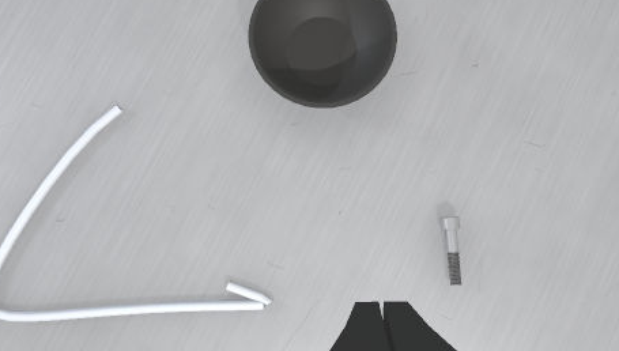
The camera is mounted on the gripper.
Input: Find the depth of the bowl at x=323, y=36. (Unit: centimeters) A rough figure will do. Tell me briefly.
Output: The range from the camera to the bowl at x=323, y=36 is 35 centimeters.
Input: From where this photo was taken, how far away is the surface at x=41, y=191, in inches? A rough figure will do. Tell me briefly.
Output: From the viewpoint of this photo, the surface at x=41, y=191 is 13 inches away.
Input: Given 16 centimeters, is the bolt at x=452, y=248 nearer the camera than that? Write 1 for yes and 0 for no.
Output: 0
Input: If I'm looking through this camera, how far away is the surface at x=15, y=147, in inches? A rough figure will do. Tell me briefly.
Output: The surface at x=15, y=147 appears at a camera distance of 14 inches.
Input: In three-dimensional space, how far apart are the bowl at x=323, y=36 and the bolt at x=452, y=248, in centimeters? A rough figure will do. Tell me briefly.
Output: The distance separating the bowl at x=323, y=36 and the bolt at x=452, y=248 is roughly 17 centimeters.
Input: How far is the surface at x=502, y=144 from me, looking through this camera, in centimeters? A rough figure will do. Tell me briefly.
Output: Measured from the camera, the surface at x=502, y=144 is 35 centimeters away.
